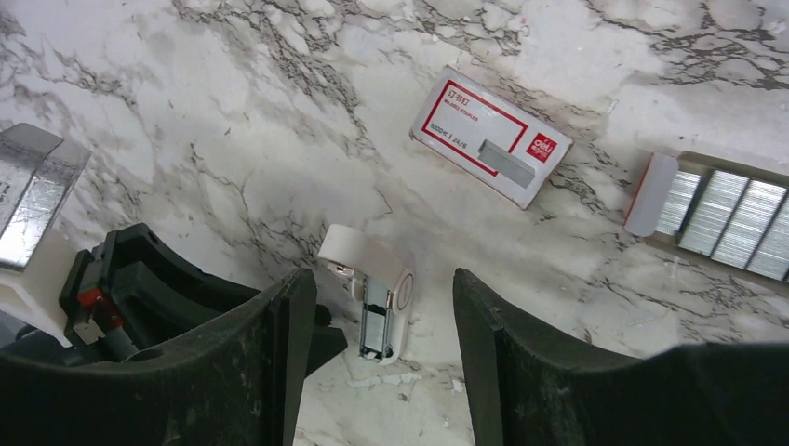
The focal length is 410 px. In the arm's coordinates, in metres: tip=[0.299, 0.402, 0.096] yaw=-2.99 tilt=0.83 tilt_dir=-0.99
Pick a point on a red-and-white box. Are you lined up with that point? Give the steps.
Red-and-white box: pixel (491, 138)
Going straight down, the gripper lands at: (446, 241)
Offset right in the image ≈ 0.027 m
Offset up in the image ≈ 0.052 m
Image right, in the arm's axes = (cos(yaw), sin(yaw)) = (cos(-2.99), sin(-2.99)) = (-0.989, -0.151)
Image up, in the arm's axes = (-sin(yaw), cos(yaw)) = (0.151, -0.989)
Move = offset right · image right + offset up · image up = 0.027 · (-0.989, -0.151) + 0.052 · (0.151, -0.989) = (-0.019, -0.056) m
Goal = tip + move = (0.299, 0.402) + (-0.019, -0.056) = (0.280, 0.346) m
Length of the move = √((-0.019)² + (-0.056)²) = 0.059 m
Lined up (within 0.02 m)? 0.059 ≥ 0.02, so no
